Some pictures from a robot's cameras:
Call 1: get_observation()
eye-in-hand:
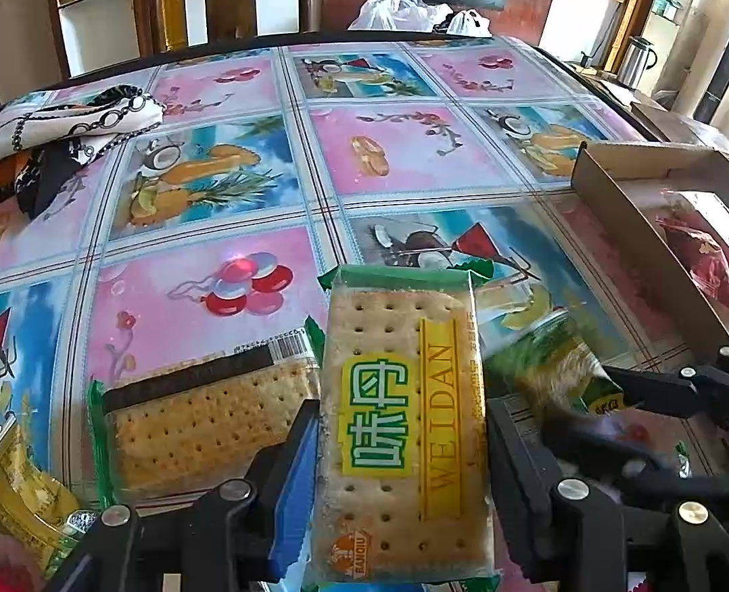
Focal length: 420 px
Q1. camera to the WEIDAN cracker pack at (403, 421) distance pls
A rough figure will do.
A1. roughly 4 inches

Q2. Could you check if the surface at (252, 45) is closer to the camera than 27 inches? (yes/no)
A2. yes

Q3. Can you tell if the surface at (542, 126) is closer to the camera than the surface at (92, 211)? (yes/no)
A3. no

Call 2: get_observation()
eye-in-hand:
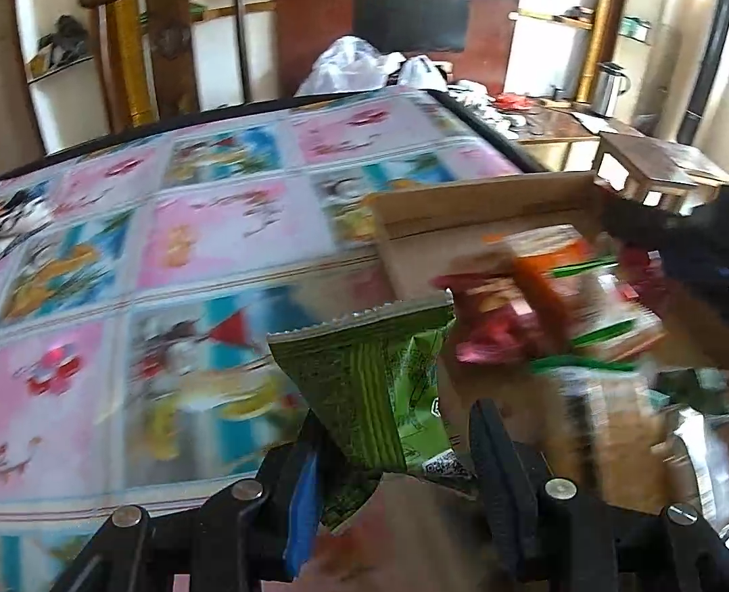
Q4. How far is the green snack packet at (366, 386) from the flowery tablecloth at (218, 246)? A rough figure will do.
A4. roughly 10 inches

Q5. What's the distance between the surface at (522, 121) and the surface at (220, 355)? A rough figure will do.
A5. roughly 66 inches

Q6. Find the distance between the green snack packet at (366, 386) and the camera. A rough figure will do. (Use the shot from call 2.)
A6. roughly 4 inches

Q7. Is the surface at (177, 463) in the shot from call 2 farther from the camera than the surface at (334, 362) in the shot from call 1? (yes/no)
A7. yes

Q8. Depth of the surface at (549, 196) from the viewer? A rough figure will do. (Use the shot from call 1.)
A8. roughly 11 inches

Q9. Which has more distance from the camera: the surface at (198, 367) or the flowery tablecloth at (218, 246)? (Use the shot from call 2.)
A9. the flowery tablecloth at (218, 246)

